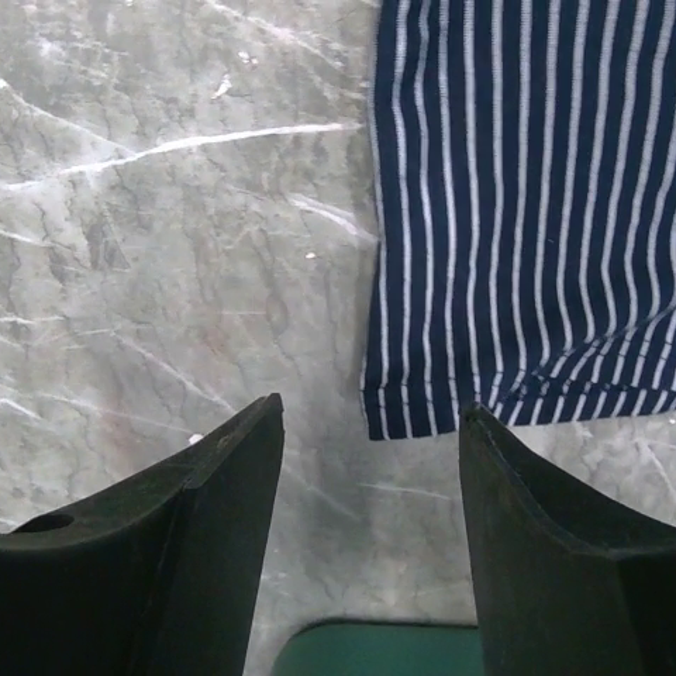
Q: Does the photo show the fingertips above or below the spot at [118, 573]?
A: Above.
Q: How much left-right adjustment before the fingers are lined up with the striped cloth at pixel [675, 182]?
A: 8.0 centimeters to the right.
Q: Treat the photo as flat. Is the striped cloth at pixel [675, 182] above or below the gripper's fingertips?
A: Above.
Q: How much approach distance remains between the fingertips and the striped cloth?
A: Approx. 5.2 centimeters.
